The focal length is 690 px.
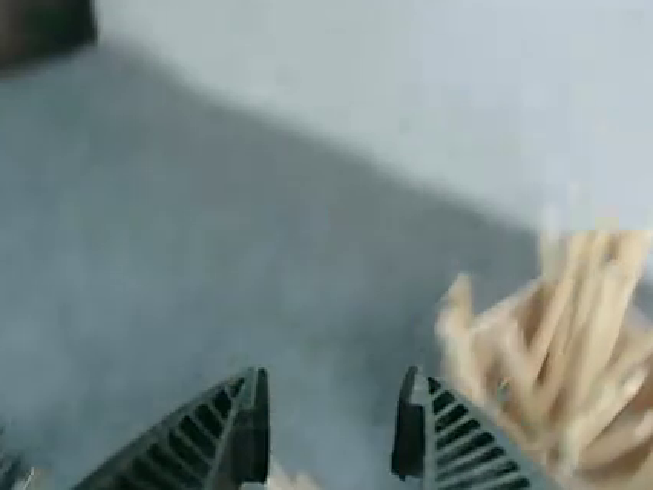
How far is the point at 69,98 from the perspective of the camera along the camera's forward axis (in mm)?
651

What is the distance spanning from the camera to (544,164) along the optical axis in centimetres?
48.3

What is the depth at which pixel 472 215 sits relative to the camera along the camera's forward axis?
0.535 metres

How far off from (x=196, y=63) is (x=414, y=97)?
24.0 cm

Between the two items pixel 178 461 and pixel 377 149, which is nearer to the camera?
pixel 178 461

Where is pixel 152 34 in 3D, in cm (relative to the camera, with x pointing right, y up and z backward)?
(-16.9, 20.4, -67.2)

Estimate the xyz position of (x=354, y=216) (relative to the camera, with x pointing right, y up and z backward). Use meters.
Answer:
(0.022, 0.022, -0.529)

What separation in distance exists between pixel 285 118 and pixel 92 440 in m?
0.342

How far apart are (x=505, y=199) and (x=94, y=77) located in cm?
42.0

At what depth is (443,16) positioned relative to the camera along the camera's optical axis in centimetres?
47.0

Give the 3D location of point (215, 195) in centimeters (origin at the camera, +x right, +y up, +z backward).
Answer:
(-8.8, 3.9, -54.4)

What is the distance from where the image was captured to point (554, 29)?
0.429 metres

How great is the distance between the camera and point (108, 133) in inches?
23.82

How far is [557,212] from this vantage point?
0.497 m

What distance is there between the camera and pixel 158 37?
0.669 metres

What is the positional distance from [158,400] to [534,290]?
0.765 feet

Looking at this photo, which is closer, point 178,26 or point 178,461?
point 178,461

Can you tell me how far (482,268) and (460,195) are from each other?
78mm

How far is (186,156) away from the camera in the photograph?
58.3 centimetres

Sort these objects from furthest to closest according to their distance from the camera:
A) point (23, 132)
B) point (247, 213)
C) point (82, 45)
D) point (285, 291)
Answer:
point (82, 45) > point (23, 132) > point (247, 213) > point (285, 291)

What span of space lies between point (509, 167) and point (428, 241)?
78mm

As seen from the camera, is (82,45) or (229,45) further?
(82,45)

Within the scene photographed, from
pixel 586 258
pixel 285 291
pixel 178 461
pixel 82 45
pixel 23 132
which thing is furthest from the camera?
pixel 82 45
